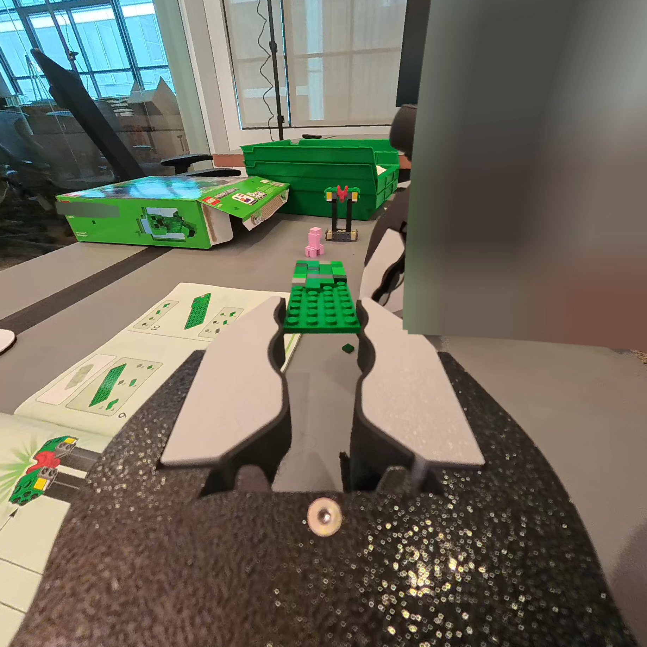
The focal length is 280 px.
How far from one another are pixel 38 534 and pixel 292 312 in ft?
0.522

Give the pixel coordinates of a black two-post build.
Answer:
(341, 215)

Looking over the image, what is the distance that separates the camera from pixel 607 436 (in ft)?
0.603

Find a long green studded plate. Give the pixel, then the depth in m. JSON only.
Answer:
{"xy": [320, 300], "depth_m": 0.143}

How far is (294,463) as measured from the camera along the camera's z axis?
173mm

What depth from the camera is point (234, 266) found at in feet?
1.323

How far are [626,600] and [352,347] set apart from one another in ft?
0.627

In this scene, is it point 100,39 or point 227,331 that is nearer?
point 227,331

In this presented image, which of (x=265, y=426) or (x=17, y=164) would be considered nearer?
(x=265, y=426)

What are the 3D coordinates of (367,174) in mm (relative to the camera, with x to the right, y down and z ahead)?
(80, -270, 508)

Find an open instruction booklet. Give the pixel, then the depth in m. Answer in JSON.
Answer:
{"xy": [137, 355], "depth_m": 0.251}

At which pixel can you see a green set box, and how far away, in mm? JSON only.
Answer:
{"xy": [159, 215], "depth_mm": 437}

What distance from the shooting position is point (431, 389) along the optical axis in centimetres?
8.0

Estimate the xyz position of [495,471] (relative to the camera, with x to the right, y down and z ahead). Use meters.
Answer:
(0.037, 0.031, 0.061)

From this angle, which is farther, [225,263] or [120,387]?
[225,263]

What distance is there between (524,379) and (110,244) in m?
0.615

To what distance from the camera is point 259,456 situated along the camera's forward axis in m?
0.070

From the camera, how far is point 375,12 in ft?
9.796

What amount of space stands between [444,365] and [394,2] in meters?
4.449

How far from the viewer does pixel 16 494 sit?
0.146 meters

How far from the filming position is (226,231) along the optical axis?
46.0cm
